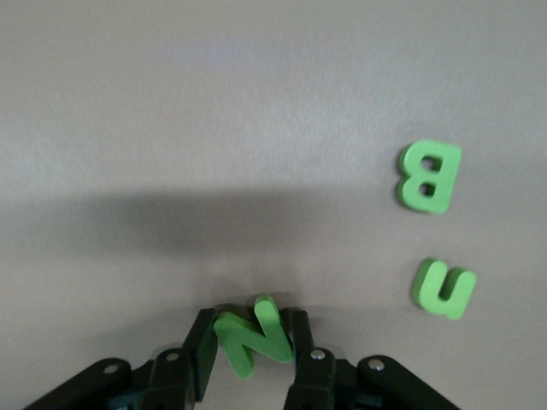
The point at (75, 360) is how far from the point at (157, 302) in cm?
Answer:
5.8 cm.
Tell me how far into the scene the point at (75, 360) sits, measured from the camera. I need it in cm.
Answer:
18.0 cm.
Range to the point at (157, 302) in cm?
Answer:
17.5 cm.
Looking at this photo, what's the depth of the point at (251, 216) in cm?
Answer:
16.9 cm.
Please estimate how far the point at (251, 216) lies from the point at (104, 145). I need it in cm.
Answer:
8.1 cm.
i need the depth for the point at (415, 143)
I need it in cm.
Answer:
15.5 cm.
